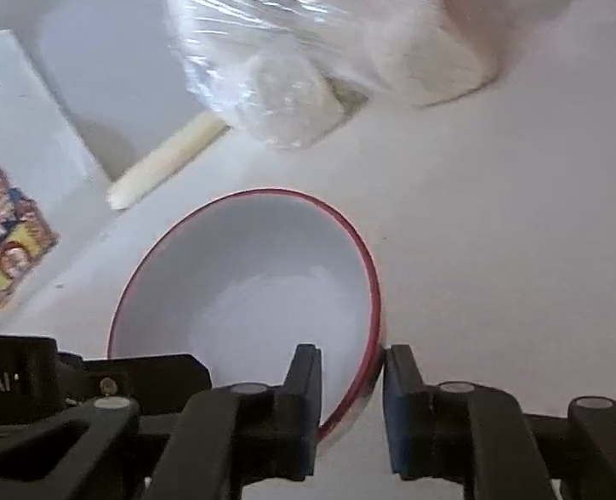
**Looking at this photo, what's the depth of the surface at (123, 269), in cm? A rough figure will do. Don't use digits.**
forty-two centimetres

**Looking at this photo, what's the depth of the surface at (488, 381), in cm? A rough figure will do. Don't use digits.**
twenty-four centimetres

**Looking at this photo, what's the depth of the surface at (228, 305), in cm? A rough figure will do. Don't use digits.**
nineteen centimetres

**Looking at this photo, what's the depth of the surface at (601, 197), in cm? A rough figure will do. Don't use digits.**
twenty-seven centimetres

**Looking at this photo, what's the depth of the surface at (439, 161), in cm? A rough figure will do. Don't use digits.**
thirty-five centimetres

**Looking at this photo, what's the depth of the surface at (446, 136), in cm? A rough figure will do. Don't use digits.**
thirty-six centimetres

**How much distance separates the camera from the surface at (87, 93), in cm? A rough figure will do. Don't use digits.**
forty-five centimetres

